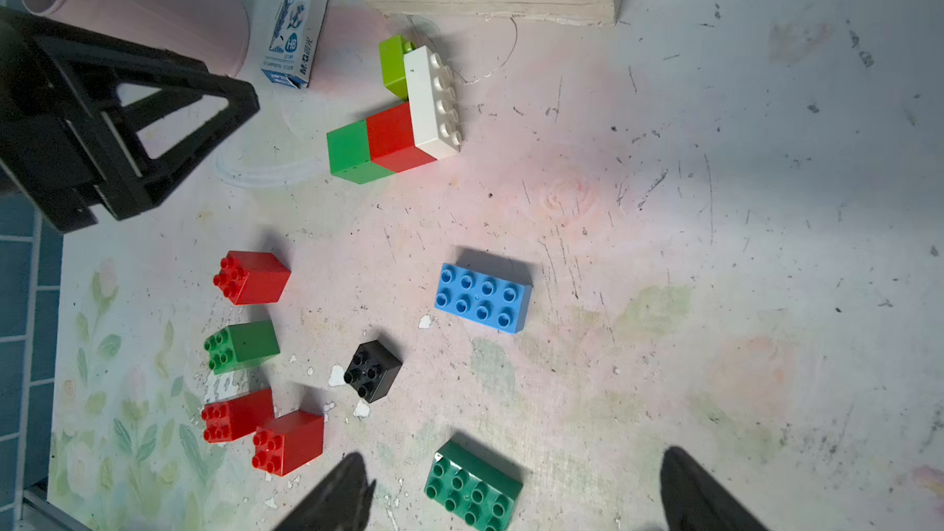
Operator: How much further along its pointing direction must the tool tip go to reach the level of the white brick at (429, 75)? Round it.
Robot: 0.22 metres from the fingertips.
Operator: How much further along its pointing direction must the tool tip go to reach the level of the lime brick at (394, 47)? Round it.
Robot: 0.24 metres from the fingertips.
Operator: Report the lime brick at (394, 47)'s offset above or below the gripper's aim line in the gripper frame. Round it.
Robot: The up/down offset of the lime brick at (394, 47) from the tool axis, in the end effector's frame, is 0.11 metres up.
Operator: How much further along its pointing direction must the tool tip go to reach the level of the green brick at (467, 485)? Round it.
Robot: 0.09 metres from the fingertips.
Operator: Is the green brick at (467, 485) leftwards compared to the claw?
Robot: Yes
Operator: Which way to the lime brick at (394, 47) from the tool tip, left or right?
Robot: Confirmed: left.
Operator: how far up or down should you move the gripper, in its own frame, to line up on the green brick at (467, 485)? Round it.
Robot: The gripper should go 0.15 metres down.
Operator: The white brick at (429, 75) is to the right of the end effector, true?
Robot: No
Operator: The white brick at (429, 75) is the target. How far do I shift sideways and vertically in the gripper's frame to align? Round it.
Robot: Move the gripper 0.06 metres left and 0.09 metres up.
